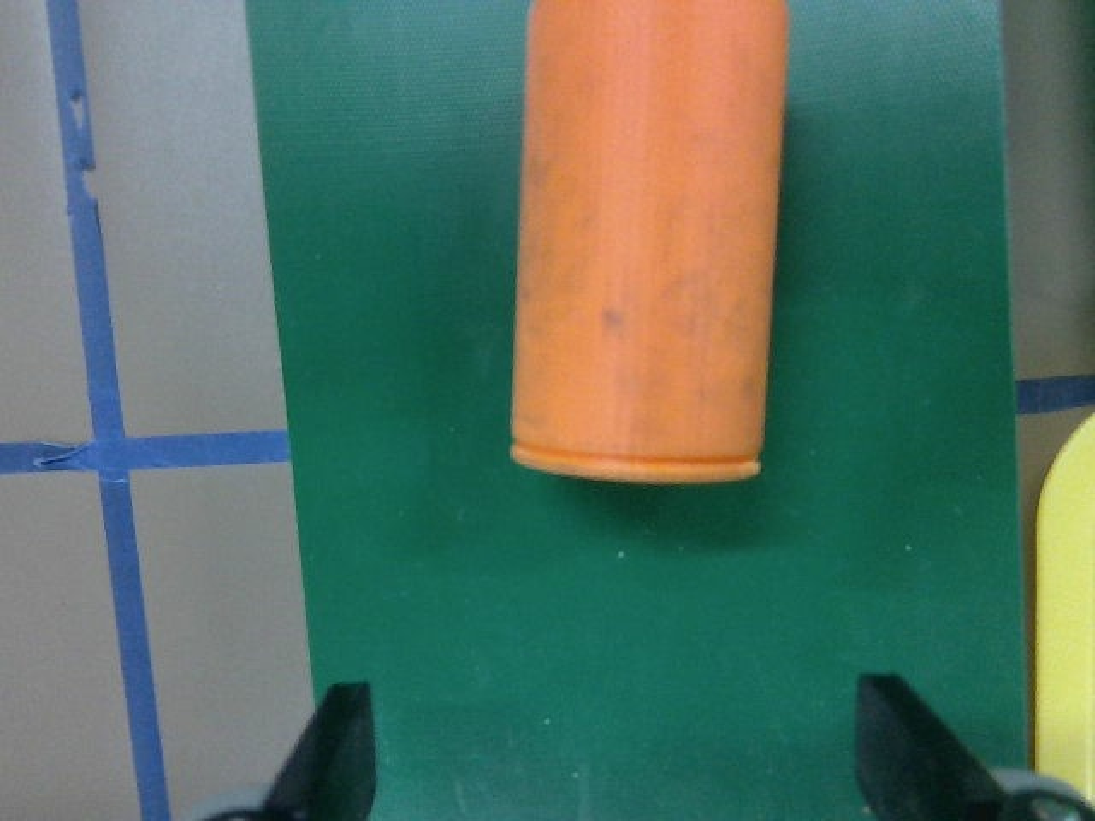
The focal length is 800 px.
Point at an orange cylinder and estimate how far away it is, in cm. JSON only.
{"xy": [652, 94], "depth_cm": 12.6}
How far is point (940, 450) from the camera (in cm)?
15.9
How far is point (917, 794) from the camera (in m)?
0.12
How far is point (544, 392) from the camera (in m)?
0.14
